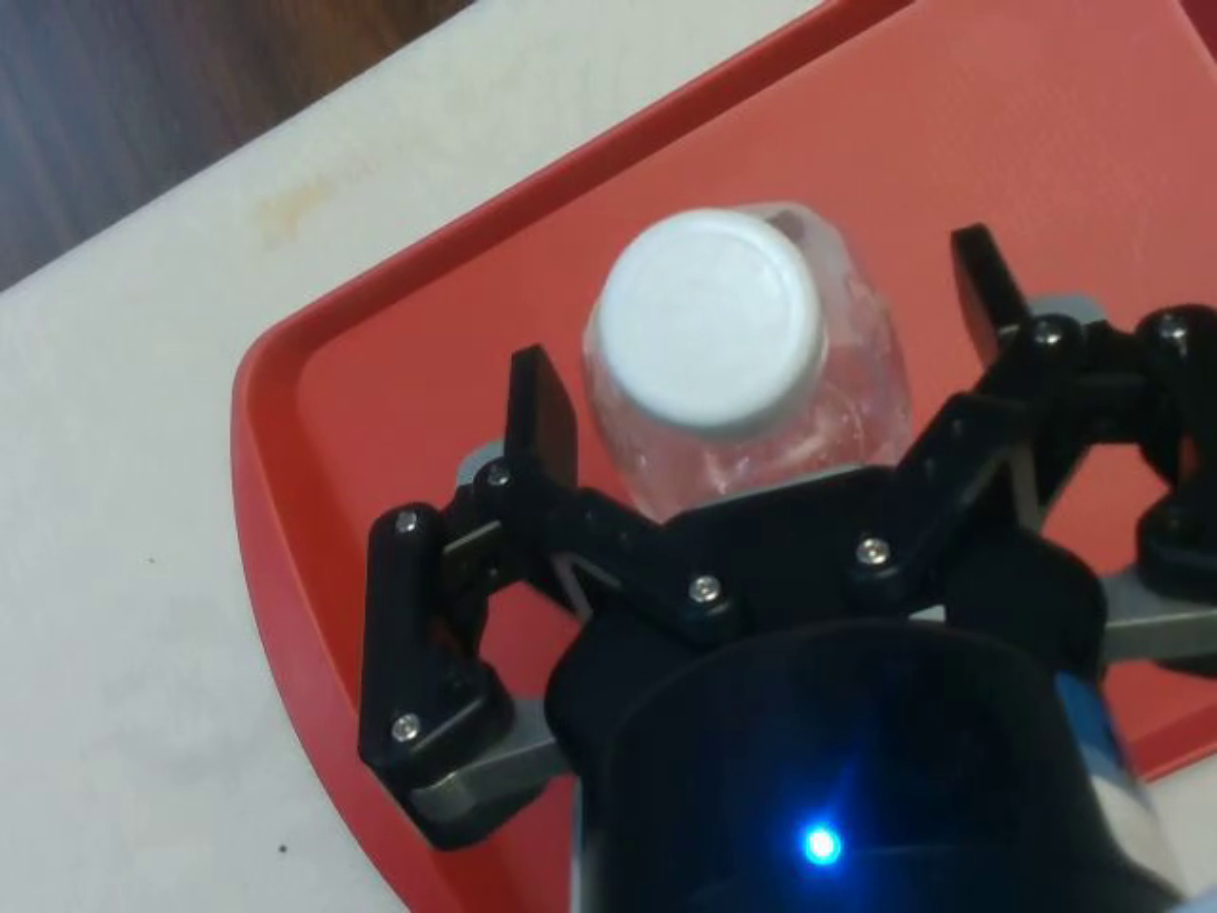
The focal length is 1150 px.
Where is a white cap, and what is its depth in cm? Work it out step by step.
Location: (708, 328)
Edges: (633, 242), (795, 404)
Apparent span = sqrt((795 - 633)^2 + (404 - 242)^2) = 229 px
Real span ≈ 3.3 cm
Distance from the camera = focal length * real span / apparent span = 1150 * 3.3 / 229 = 16.6 cm
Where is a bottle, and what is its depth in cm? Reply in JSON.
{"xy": [746, 362], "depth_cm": 16.4}
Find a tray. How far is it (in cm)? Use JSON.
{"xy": [1054, 122], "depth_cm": 37.2}
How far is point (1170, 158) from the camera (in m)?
0.36
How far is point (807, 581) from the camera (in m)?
0.15
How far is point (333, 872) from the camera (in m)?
0.41
